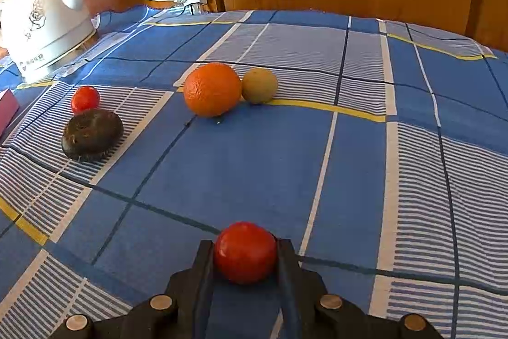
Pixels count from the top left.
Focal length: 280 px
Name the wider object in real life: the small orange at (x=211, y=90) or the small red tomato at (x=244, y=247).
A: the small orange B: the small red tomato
A
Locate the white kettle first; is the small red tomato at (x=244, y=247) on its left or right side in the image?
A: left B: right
B
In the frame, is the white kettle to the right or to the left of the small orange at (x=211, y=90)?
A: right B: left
B
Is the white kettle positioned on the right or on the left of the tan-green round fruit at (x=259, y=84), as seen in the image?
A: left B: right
A
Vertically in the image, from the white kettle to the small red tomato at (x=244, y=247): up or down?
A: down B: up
A
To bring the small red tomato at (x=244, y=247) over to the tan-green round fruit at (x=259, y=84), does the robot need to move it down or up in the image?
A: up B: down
A
